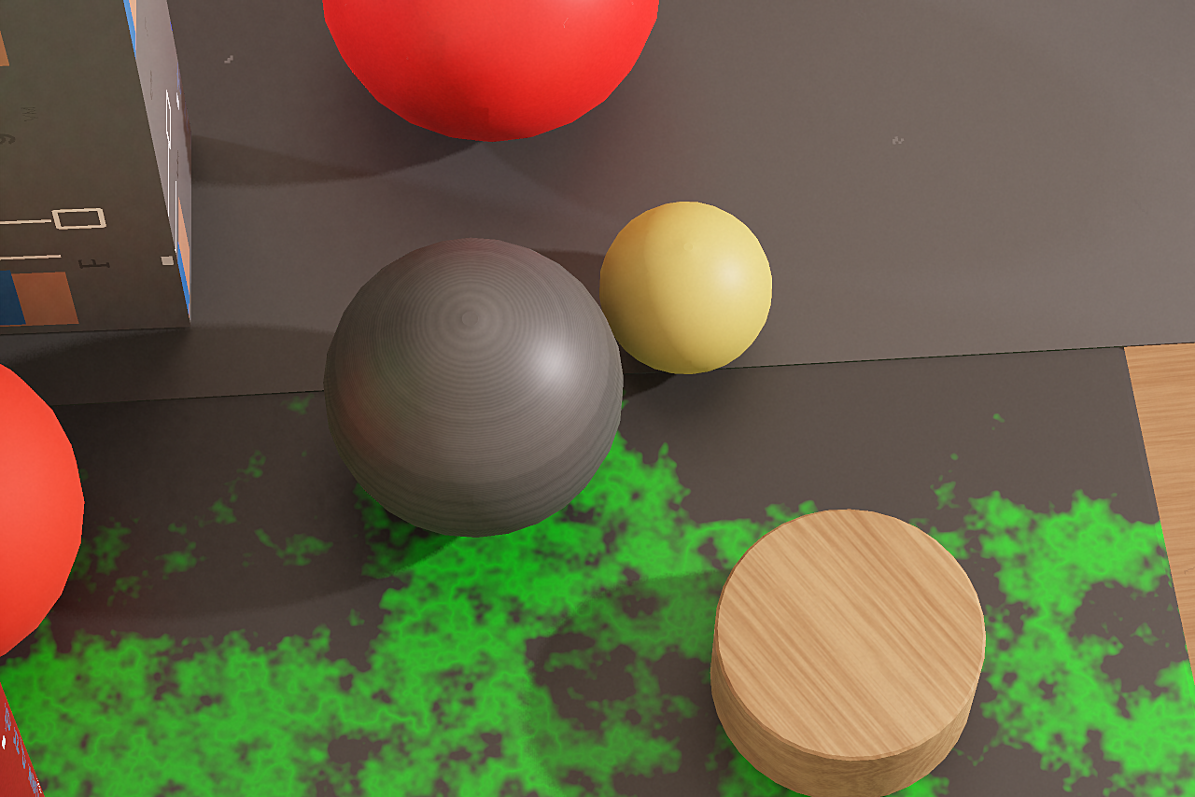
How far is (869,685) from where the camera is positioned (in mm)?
774

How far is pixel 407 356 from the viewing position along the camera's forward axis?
2.516ft

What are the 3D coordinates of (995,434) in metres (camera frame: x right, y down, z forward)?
(0.092, 0.008, 0.831)

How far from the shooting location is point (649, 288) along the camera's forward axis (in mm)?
806

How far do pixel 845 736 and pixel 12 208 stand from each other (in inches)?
8.47

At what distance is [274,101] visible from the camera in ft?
2.846

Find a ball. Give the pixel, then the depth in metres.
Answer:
(473, 387), 0.763 metres

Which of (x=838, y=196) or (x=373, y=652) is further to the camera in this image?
(x=838, y=196)

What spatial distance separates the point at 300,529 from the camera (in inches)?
32.23

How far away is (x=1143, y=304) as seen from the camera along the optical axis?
84.5 centimetres

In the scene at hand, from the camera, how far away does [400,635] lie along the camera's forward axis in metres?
0.807

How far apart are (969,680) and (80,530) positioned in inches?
7.74

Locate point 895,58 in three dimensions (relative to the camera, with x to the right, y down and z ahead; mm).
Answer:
(73, -83, 874)

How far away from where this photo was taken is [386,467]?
0.775 metres

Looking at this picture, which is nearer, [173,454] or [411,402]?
[411,402]

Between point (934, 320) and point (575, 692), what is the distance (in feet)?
0.414

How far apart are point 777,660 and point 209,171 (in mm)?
192
